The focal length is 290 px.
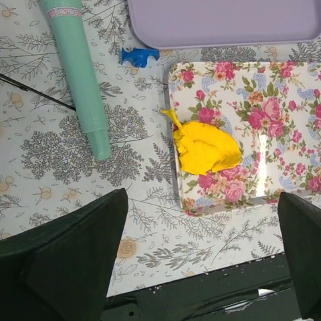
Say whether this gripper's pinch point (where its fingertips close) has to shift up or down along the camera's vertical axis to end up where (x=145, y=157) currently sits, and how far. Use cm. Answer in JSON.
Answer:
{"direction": "up", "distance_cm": 2.4}

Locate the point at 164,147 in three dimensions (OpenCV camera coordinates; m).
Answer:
(0.006, -0.018, 0.403)

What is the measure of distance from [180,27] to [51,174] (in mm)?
259

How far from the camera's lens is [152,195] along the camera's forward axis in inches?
15.84

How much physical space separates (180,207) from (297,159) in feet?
0.673

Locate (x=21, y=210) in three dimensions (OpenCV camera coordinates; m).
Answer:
(-0.165, 0.061, 0.376)

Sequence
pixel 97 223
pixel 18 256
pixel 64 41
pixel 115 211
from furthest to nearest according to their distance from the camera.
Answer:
pixel 64 41
pixel 115 211
pixel 97 223
pixel 18 256

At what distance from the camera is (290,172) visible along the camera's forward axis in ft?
1.429

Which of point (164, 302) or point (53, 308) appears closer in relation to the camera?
point (53, 308)

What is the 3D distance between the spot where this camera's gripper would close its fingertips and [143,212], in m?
0.262

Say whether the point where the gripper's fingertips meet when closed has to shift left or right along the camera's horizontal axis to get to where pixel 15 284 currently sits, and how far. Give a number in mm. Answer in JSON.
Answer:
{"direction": "left", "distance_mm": 53}

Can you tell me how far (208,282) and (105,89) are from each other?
0.309 metres

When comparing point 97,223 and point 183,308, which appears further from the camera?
point 183,308

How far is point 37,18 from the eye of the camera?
372mm

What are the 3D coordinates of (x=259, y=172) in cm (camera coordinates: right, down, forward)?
(15.2, 1.8, 42.5)

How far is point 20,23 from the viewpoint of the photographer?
369mm

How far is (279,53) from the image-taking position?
1.411ft

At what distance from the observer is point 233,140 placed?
0.405 meters

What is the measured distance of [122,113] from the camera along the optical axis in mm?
392

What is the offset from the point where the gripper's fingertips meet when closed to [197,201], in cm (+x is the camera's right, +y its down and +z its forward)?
(3.2, 3.9, 26.3)

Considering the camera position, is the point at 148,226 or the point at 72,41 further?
the point at 148,226

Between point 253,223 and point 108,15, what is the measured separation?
1.172 feet

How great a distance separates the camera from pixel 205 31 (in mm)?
405

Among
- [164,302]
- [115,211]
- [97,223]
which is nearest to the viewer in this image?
[97,223]

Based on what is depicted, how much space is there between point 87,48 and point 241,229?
32.6 cm

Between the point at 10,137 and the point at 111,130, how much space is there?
11.6 cm

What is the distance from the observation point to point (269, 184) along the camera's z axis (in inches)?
16.92
